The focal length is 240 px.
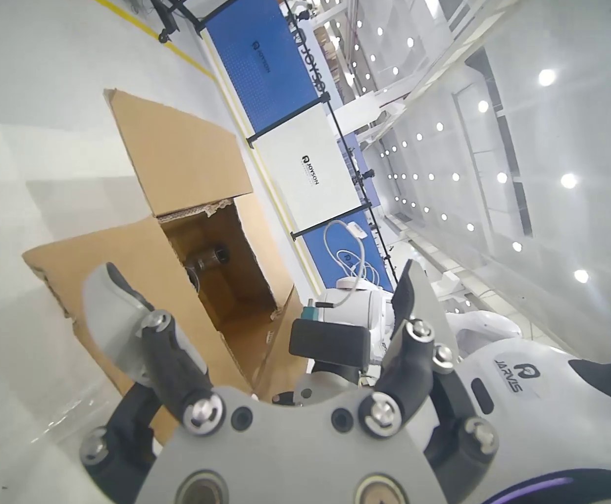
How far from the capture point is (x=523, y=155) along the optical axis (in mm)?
4393

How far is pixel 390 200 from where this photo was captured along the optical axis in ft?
27.163

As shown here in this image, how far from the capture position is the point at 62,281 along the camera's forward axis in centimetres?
14.1

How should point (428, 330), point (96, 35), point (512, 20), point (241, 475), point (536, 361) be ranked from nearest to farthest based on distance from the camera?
point (241, 475) < point (428, 330) < point (536, 361) < point (96, 35) < point (512, 20)

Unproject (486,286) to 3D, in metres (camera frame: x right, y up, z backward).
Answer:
(4.726, -0.901, -6.172)

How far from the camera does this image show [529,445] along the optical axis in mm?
288

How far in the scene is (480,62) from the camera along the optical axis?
4404 mm

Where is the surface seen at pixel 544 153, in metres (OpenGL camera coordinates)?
(4.206, 1.735, -3.991)

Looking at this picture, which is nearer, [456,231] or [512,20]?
[512,20]

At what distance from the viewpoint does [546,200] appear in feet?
14.052

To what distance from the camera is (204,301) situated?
1.498 ft

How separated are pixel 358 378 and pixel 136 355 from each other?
0.246m

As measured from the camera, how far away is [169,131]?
9.70 inches

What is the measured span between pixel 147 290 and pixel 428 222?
8992mm

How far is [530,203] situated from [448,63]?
3.293 meters

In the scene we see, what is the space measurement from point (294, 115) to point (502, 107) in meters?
4.375

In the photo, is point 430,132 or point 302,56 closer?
point 302,56
